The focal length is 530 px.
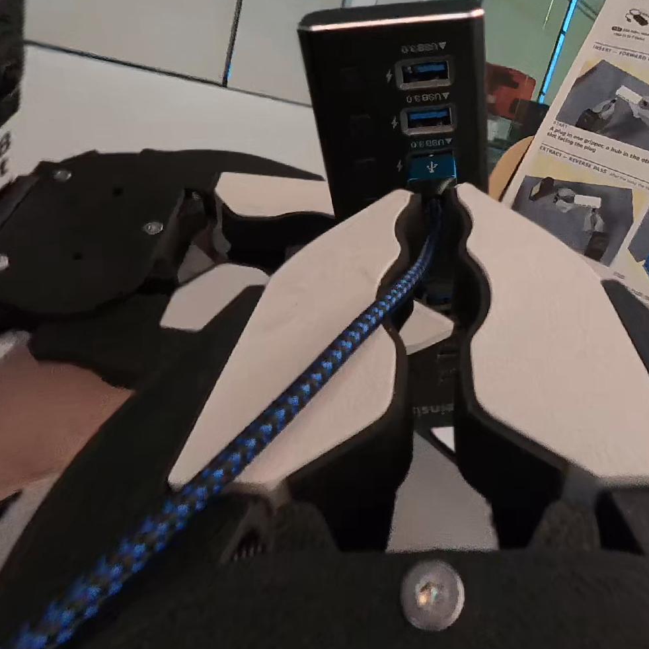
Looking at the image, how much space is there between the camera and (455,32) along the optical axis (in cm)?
12.7

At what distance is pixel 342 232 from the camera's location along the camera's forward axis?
0.109 meters

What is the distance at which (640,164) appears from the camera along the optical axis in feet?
1.449

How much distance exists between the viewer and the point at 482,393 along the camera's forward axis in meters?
0.075

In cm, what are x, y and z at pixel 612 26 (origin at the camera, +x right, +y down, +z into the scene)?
(30.2, -31.2, 46.5)

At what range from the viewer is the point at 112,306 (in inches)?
7.09

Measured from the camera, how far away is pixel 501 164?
1.808 ft

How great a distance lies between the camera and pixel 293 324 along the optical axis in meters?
0.091

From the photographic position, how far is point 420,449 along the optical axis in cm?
57.5

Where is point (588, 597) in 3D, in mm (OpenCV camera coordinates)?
(25, 25, 51)

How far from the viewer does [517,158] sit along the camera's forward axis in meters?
0.535
